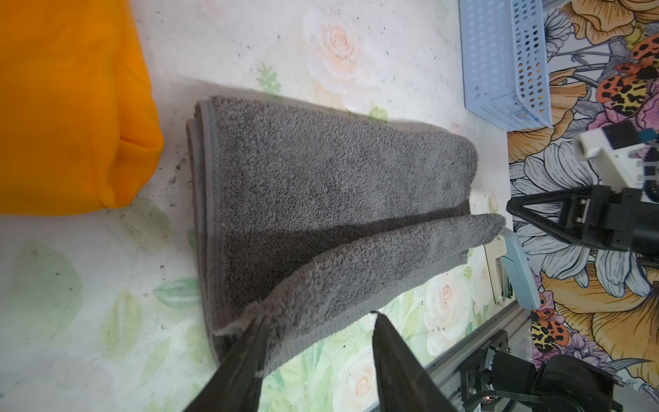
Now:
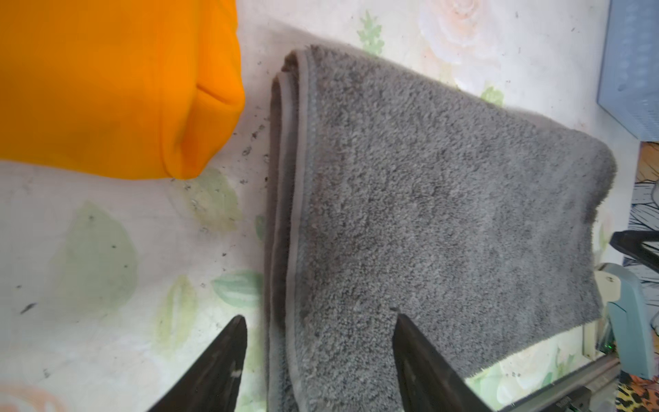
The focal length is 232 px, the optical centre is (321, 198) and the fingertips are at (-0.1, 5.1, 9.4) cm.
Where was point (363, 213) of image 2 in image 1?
[272, 212]
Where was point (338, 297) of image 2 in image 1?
[260, 280]
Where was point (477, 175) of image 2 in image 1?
[361, 174]
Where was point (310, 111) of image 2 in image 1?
[213, 143]
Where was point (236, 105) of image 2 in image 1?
[156, 147]
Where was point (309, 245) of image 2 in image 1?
[223, 239]
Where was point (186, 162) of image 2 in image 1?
[118, 195]
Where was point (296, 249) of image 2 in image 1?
[213, 244]
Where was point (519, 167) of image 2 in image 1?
[395, 164]
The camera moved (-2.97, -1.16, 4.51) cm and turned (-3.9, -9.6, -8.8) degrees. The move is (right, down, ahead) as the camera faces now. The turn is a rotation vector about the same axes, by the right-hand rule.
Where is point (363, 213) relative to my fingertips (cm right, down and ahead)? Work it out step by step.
Same point in image 1: (272, 212)
Lens distortion: small
Without the rotation = (272, 212) rotated by (3.9, 9.6, 8.8) degrees = (311, 192)
Parallax in x = 311 - 363 = -52 px
Pixels from centre = 311 - 321 = -10 px
Depth = (focal length * move right - pixels from centre * move ahead) / parallax = (232 * (-2.97) - (-10) * 4.51) / (-52) = (-689.04 - (-45.1)) / (-52) = -643.94 / (-52) = 12.4 cm
Right of the camera = (x - centre x) * depth / focal length = (363 - 321) * 12.4 / 232 = 2.2 cm
Down from the camera = (y - centre y) * depth / focal length = (213 - 198) * 12.4 / 232 = 0.8 cm
Offset = (right, down, depth) - fingertips = (2.2, 0.8, 12.4) - (-0.1, 5.1, 9.4) = (2.3, -4.3, 3.0) cm
Between the fingers? no
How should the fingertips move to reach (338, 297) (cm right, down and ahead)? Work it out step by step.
Same point in image 1: (260, 280)
Lens distortion: small
Without the rotation = (260, 280) rotated by (3.9, 9.6, 8.8) degrees = (291, 254)
Parallax in x = 291 - 338 = -47 px
Pixels from centre = 291 - 321 = -30 px
Depth = (focal length * move right - pixels from centre * move ahead) / parallax = (232 * (-2.97) - (-30) * 4.51) / (-47) = (-689.04 - (-135.3)) / (-47) = -553.74 / (-47) = 11.8 cm
Right of the camera ~ 0.9 cm
Down from the camera ~ 4.7 cm
Offset = (right, down, depth) - fingertips = (0.9, 4.7, 11.8) - (-0.1, 5.1, 9.4) = (1.0, -0.4, 2.4) cm
Between the fingers? no
